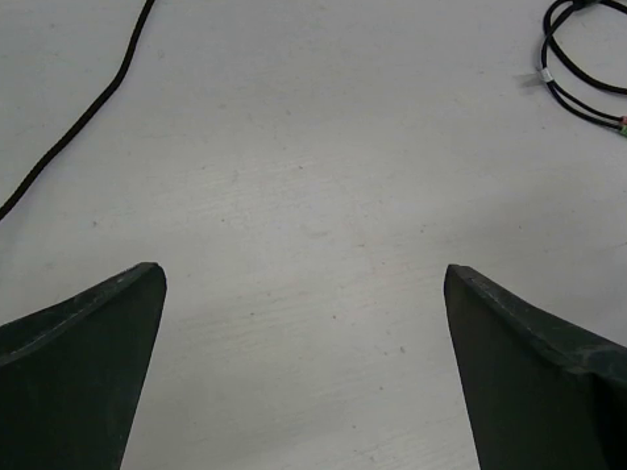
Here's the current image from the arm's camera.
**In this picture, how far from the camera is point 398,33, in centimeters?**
~36 cm

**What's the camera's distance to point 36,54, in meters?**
~0.31 m

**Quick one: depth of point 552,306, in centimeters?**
~31 cm

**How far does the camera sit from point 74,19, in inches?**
~13 in

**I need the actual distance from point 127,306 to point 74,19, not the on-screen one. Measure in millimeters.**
~274 mm

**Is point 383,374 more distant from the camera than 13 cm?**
yes

